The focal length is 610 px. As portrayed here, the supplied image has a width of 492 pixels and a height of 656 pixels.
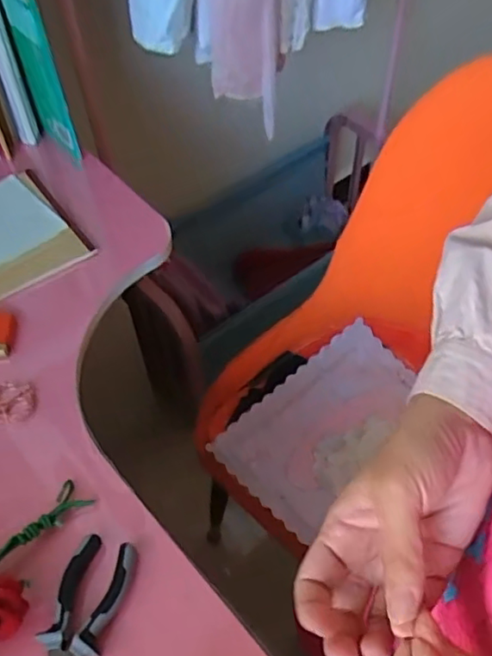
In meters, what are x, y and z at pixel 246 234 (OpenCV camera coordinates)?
(0.005, -0.234, 1.712)

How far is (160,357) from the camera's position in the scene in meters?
1.26

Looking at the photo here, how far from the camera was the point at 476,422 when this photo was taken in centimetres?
30.8

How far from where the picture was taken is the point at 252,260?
175.7 centimetres

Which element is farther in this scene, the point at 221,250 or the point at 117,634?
the point at 221,250

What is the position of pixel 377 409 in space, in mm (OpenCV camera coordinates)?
(216, 138, 979)

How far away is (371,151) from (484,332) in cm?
149.4

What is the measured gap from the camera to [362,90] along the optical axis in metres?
1.74

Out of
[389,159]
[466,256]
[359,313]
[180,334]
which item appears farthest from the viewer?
[180,334]

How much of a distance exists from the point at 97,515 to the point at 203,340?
76.9 cm

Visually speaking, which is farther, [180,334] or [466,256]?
[180,334]

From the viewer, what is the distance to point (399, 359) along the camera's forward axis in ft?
3.33

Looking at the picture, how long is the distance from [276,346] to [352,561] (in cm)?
72.2

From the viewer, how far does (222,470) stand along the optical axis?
3.084 feet

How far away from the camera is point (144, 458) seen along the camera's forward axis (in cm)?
126.3

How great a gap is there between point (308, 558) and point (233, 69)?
0.86m

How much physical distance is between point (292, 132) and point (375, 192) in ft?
2.54

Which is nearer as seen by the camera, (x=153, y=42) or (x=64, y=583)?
(x=64, y=583)

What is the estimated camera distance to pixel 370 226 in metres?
0.96

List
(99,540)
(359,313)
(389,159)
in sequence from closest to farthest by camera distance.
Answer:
(99,540)
(389,159)
(359,313)

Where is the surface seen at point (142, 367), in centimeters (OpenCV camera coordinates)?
(-20.5, 8.7, 122.9)

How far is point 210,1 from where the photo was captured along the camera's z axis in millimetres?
956

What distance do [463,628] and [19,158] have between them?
88.3 centimetres
